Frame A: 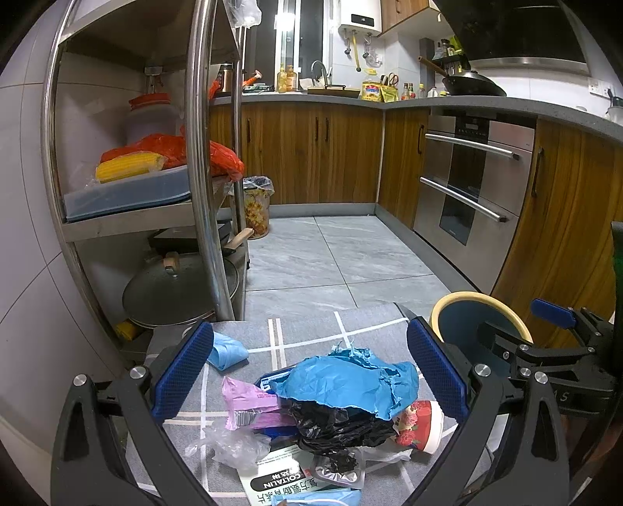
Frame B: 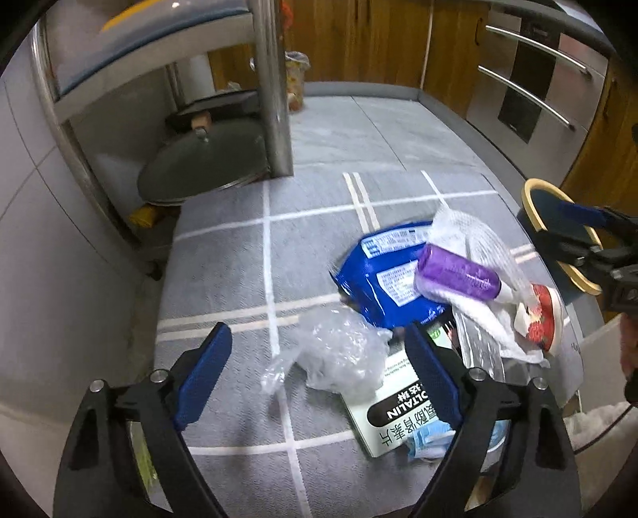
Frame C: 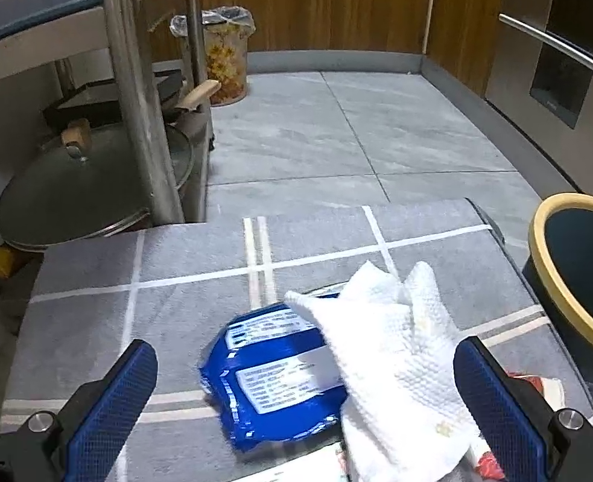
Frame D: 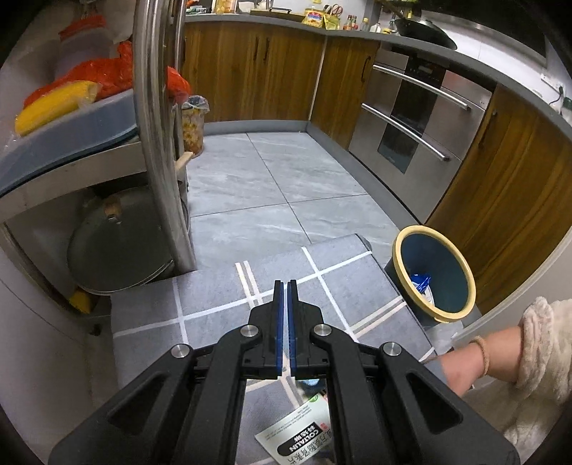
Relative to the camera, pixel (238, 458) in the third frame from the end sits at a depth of 0.14 metres.
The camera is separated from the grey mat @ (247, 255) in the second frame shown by 0.26 metres.
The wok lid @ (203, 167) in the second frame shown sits 0.37 metres from the camera.
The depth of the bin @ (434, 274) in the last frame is 0.51 metres.
